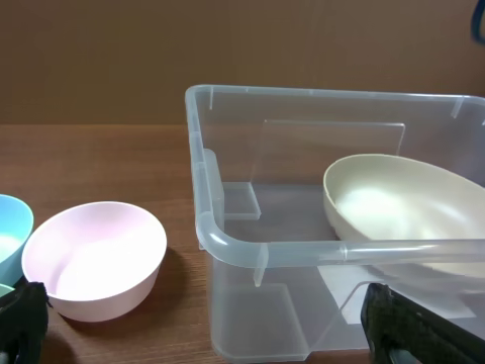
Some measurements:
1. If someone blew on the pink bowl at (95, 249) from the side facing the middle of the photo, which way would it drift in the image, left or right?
Left.
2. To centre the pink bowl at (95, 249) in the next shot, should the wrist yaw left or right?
Left.
